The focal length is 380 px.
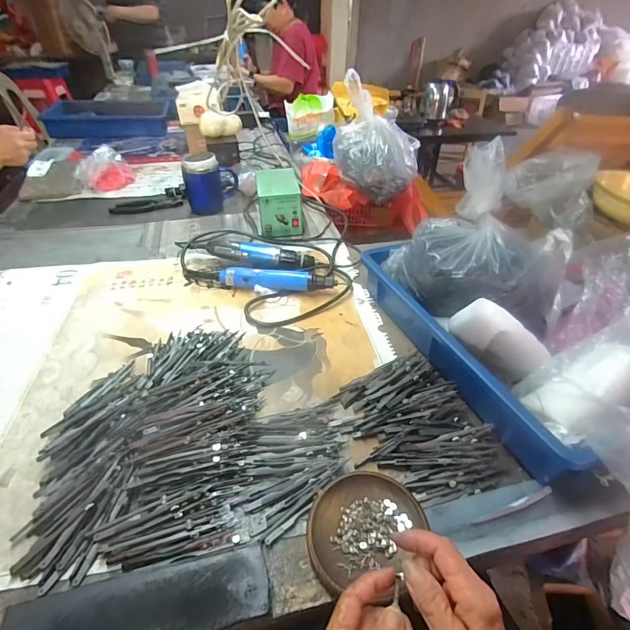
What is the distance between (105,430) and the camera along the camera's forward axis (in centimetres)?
43.9

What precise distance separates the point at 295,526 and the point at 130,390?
272 millimetres

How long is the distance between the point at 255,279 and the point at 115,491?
15.56 inches

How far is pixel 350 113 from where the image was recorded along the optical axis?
3.853 feet

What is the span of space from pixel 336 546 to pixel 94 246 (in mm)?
753

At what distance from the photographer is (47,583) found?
0.342 m

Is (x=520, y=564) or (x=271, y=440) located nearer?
(x=271, y=440)

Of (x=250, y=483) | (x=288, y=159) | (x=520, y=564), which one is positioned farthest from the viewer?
(x=288, y=159)

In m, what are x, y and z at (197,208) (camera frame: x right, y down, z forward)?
(-0.289, -0.261, 0.938)

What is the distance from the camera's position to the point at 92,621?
1.015 ft

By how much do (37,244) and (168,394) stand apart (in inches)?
22.86

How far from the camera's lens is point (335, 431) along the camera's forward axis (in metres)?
0.470

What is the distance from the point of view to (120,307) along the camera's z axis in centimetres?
65.3

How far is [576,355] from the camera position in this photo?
1.391 feet

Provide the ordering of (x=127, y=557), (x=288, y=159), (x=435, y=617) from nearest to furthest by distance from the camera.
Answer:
1. (x=435, y=617)
2. (x=127, y=557)
3. (x=288, y=159)

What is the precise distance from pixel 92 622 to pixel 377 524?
0.836ft

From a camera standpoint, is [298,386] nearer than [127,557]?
No

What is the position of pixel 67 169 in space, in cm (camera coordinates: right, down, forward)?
(-69.1, -40.6, 106.2)

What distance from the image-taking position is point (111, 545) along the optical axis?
357mm

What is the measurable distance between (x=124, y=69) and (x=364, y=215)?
215.7 centimetres

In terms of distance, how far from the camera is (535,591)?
35.28 inches

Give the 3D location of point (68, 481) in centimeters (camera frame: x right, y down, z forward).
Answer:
(-25.6, 17.4, 39.7)

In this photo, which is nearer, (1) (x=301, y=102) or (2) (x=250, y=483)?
(2) (x=250, y=483)
